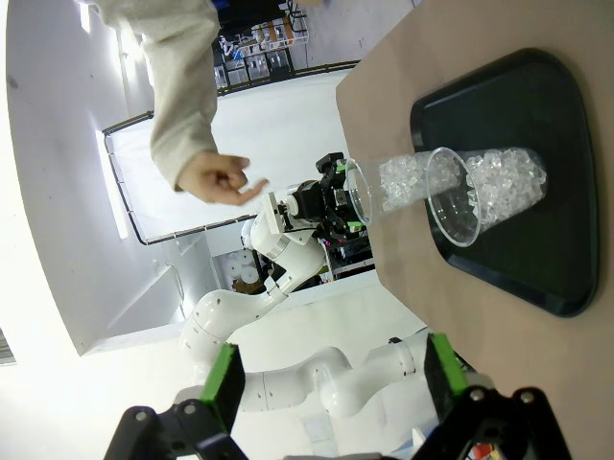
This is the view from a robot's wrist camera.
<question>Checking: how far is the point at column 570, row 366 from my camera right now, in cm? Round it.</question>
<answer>31</answer>
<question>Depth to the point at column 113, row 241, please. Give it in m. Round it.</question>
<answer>2.78</answer>
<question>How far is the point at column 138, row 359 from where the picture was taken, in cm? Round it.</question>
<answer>150</answer>
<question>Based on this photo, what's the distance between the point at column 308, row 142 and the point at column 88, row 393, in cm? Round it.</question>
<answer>220</answer>
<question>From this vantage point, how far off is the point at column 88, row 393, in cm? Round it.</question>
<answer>153</answer>
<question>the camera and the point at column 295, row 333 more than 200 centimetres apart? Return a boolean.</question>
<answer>false</answer>
